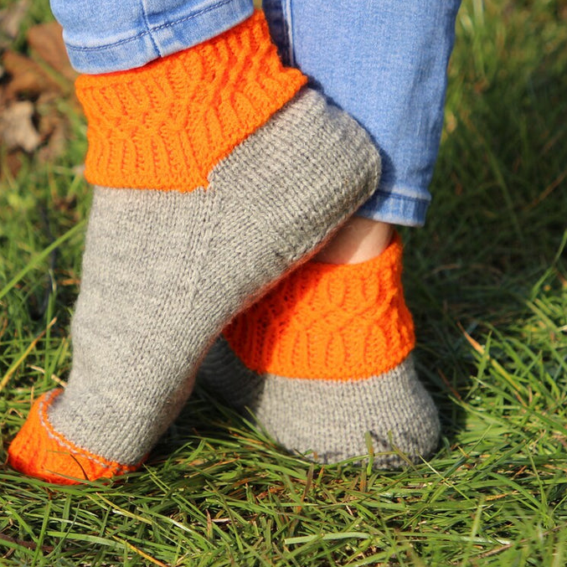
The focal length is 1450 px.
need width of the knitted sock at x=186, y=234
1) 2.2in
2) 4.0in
2
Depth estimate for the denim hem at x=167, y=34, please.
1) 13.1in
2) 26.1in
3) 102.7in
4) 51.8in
2
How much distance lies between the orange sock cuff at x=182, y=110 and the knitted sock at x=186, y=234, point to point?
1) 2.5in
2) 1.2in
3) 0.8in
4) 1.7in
1
